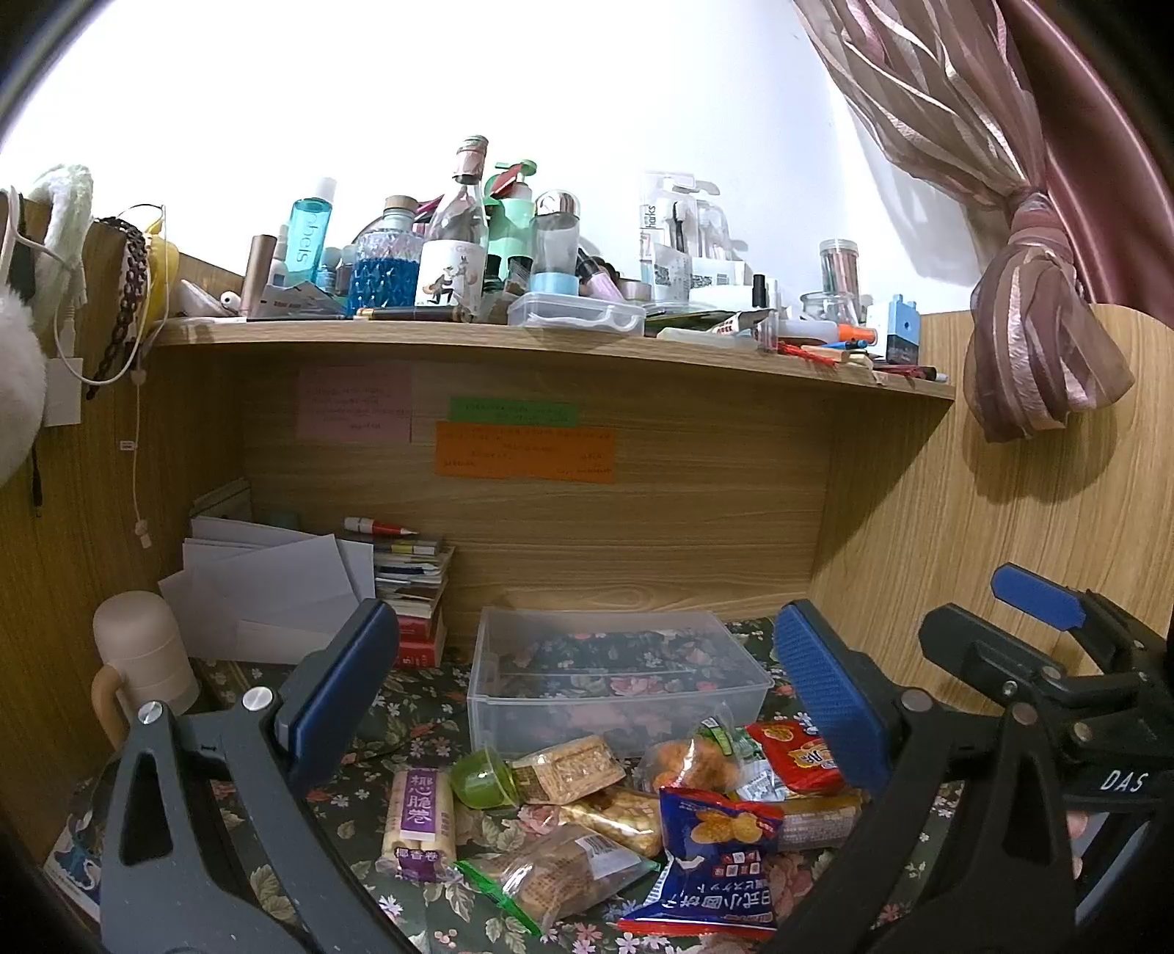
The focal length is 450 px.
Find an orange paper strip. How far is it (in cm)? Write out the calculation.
Position in the image: (495, 452)
Endpoints: (436, 448), (614, 455)
Apparent span = sqrt((614 - 436)**2 + (455 - 448)**2) = 178 px
Real span ~ 20.7 cm
Distance from the camera = focal length * real span / apparent span = 450 * 20.7 / 178 = 52.3 cm
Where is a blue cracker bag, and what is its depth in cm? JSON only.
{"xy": [727, 842], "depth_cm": 18.4}
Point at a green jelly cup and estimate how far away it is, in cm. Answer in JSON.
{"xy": [483, 780], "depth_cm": 26.6}
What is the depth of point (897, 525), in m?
0.445
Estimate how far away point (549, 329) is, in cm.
28.2
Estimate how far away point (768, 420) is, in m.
0.555
